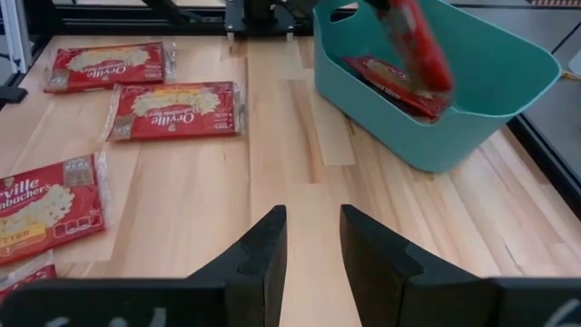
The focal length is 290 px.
Tell me how far into the scene the red packet at (55, 195) sits, measured from the camera.
30.7 centimeters
Quick sanity check: is the teal basket at (505, 71) closer than 20 centimeters to the end effector tips?
No
Compute the lateral displacement of the red packet at (55, 195) from the center of the fingertips.
Left 25.6 centimeters
